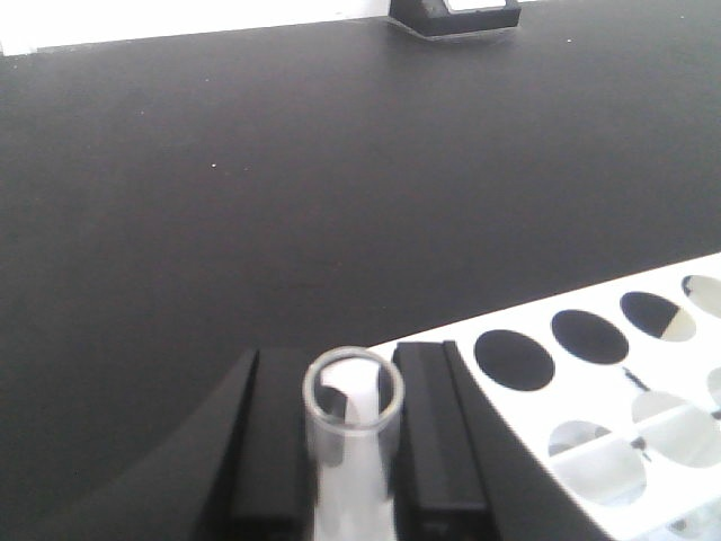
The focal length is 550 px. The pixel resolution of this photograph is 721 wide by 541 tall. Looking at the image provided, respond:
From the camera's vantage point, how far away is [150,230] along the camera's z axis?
1.157 feet

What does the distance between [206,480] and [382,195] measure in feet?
1.120

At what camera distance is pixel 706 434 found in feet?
0.498

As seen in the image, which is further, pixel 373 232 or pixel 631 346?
pixel 373 232

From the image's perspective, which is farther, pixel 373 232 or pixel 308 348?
pixel 373 232

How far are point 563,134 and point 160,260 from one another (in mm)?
363

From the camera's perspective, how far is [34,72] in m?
0.523

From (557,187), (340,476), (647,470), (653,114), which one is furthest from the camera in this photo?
(653,114)

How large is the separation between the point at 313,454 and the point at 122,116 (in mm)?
445

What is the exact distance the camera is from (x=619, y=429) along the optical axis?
151mm

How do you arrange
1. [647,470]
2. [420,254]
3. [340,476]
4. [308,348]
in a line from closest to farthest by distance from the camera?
[340,476] < [647,470] < [308,348] < [420,254]

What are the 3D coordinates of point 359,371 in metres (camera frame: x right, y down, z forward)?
(0.002, 0.022, 0.099)

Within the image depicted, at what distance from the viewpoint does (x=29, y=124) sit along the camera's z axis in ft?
1.466

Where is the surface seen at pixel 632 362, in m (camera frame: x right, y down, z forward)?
(0.086, 0.035, 0.169)

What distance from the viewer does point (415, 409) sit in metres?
0.091

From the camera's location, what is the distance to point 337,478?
91 millimetres

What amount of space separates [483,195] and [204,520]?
1.221 feet

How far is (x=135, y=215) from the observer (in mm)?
364

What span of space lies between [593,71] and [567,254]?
1.159 feet

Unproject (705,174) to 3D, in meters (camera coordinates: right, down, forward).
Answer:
(0.292, -0.059, 0.458)

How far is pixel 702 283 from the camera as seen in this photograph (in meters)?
0.203

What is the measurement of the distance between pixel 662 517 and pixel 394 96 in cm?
45.9

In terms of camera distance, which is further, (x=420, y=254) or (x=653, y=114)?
(x=653, y=114)
